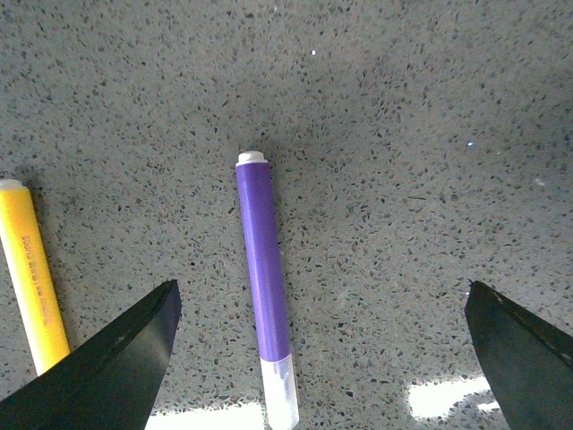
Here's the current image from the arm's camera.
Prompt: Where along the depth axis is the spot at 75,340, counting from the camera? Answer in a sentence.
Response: Judging by eye, the spot at 75,340 is 18.3 centimetres from the camera.

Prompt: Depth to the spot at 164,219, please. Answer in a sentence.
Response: From the lens, the spot at 164,219 is about 17.6 centimetres away.

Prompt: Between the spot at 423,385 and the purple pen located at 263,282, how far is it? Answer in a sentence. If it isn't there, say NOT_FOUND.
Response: The distance from the purple pen located at 263,282 to the spot at 423,385 is 9.2 centimetres.

